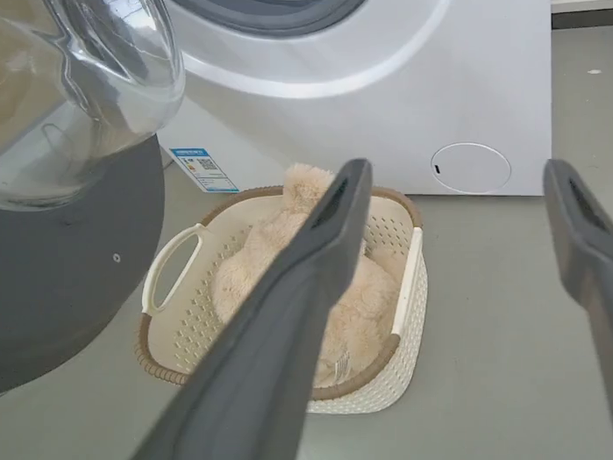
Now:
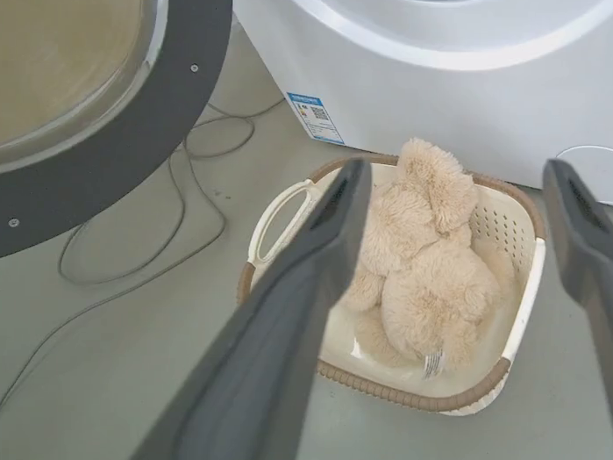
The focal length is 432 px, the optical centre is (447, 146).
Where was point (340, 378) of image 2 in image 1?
hidden
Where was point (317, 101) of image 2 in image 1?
[202, 152]
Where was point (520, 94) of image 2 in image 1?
[385, 109]
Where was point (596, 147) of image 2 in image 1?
[460, 144]
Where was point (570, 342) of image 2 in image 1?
[470, 321]
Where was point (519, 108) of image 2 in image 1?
[388, 121]
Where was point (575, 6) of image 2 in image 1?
[409, 26]
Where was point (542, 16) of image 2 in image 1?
[385, 38]
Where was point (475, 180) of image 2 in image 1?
hidden
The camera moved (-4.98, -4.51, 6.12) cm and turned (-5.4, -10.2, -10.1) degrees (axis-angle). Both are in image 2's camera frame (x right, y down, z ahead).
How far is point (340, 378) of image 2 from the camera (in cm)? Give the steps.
Same point in image 1: hidden, so can't triangulate
Estimated depth ≈ 36.7 cm
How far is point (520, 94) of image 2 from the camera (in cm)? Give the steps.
Same point in image 1: (385, 109)
Lens distortion: small
Corrected for the turn = (385, 109) rotated by (5.4, 10.2, 10.1) degrees = (473, 64)
Shift in x = 473 - 520 = -47 px
Pixels from centre = 473 - 447 = 26 px
Depth = (focal length * move right - pixels from centre * move ahead) / shift = (432 * (-4.98) - 26 * 6.12) / (-47) = (-2151.36 - 159.12) / (-47) = -2310.48 / (-47) = 49.2 cm
